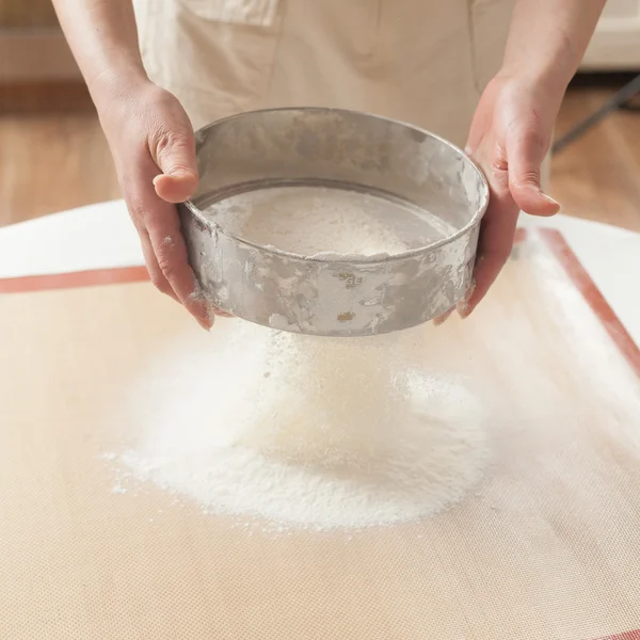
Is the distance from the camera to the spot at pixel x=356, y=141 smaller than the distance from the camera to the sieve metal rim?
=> No.
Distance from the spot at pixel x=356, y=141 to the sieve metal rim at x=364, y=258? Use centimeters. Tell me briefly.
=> approx 19.8 centimetres
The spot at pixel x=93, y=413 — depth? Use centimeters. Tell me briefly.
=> 100.9 centimetres or so.
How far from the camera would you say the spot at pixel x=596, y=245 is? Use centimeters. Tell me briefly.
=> The camera is 119.9 centimetres from the spot at pixel x=596, y=245.
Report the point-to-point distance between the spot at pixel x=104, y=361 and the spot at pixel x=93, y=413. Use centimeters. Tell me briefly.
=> Best guess: 6.8 centimetres.
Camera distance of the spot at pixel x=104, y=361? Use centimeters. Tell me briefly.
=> Roughly 106.4 centimetres from the viewpoint.
